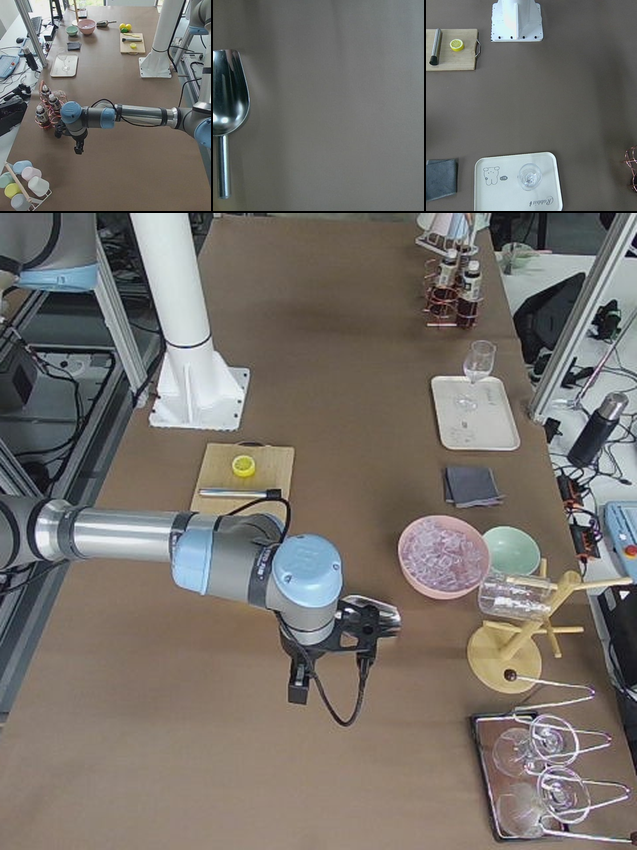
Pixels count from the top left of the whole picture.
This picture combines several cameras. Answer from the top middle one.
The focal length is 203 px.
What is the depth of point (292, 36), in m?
0.36
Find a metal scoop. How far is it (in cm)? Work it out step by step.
Location: (218, 92)
Edges: (218, 50), (218, 195)
Size in the image = 195 - 50 = 145 px
Real size ≈ 23.4 cm
Distance from the camera = focal length * real size / size in the image = 203 * 23.4 / 145 = 32.8 cm
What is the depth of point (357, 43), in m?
0.36
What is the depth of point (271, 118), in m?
0.36
